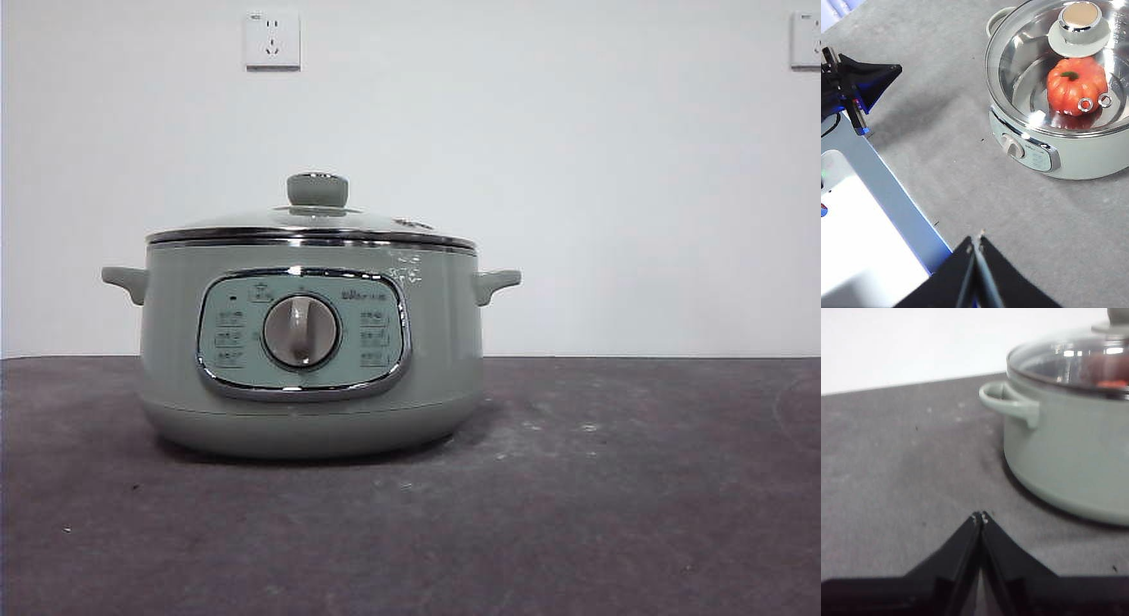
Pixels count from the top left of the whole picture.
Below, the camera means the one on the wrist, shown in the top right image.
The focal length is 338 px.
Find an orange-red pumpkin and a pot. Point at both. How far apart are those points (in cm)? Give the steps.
Orange-red pumpkin: at (1075, 84), depth ~ 43.9 cm
Pot: at (1090, 154), depth ~ 40.5 cm
Difference across the image ~ 9.3 cm
Depth difference = 43.9 - 40.5 = 3.4 cm
Straight-line distance = sqrt(difference across the image**2 + depth difference**2) = sqrt(9.3**2 + 3.4**2) = 9.9 cm
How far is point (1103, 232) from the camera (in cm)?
46.0
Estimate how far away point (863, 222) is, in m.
0.55
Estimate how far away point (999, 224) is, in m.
0.50
